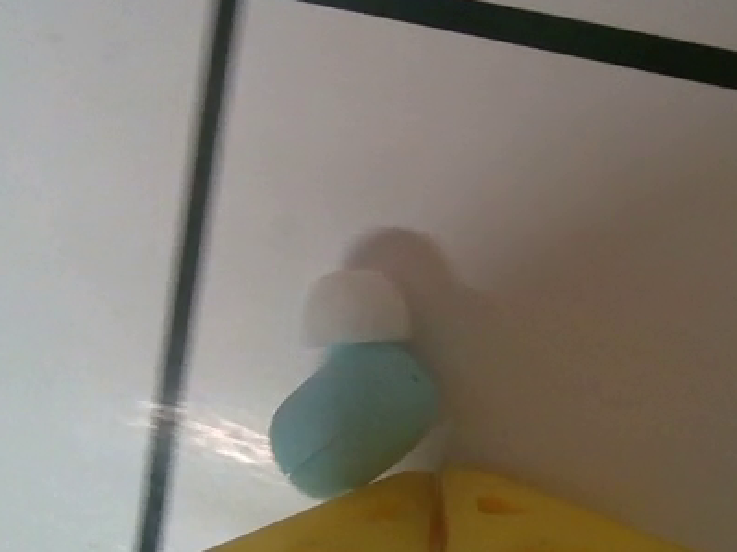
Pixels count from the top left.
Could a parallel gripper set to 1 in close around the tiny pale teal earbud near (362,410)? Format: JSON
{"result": true}

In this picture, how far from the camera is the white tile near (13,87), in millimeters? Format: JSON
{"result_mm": 101}

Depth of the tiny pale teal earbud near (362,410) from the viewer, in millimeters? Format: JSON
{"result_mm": 88}

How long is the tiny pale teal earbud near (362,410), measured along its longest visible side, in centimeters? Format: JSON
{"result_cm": 2.1}

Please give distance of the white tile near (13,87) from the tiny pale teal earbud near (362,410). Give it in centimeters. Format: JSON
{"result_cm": 6.6}

